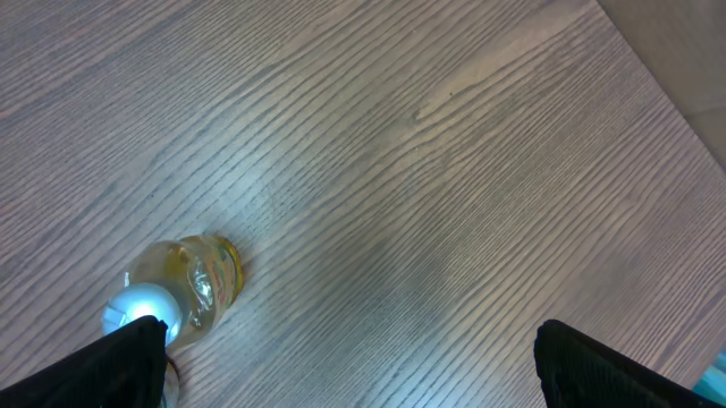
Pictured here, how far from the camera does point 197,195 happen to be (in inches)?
12.51

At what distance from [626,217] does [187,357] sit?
46.3 cm

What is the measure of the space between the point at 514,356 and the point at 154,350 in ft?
1.189

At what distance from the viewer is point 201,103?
12.71 inches

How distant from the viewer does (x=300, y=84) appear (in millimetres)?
340

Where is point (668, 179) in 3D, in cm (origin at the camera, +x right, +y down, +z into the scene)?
(35.2, -2.6, 41.5)

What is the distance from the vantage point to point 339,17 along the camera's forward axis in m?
0.352

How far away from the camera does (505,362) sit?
36.2 centimetres

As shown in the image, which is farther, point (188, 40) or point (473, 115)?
point (473, 115)

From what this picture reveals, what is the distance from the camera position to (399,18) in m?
0.364

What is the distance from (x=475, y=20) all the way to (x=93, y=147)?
1.245ft

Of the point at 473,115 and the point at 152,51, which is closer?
the point at 152,51

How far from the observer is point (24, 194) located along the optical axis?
0.293 m

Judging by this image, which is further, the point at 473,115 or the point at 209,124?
the point at 473,115

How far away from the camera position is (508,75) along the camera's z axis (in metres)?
0.384

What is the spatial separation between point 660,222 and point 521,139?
193 mm

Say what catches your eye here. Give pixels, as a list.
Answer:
- yellow bottle [187, 285]

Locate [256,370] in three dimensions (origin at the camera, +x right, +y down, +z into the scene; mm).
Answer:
(-89, 146, 318)
